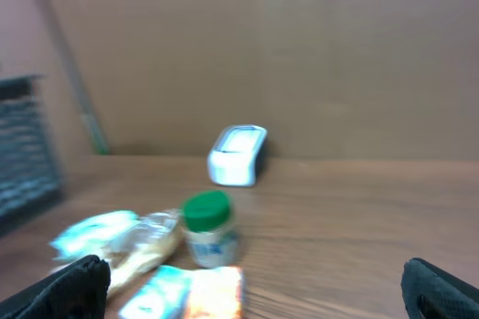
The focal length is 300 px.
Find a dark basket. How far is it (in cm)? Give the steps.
Position in the image: (15, 174)
Edges: (15, 78), (15, 226)
Span in pixels = 226 - 78 = 148 px
Real span ~ 29.3 cm
Distance = focal length * real span / span in pixels = 300 * 29.3 / 148 = 59.4 cm
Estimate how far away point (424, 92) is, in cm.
52.0
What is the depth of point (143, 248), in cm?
39.7
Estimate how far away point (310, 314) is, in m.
0.30
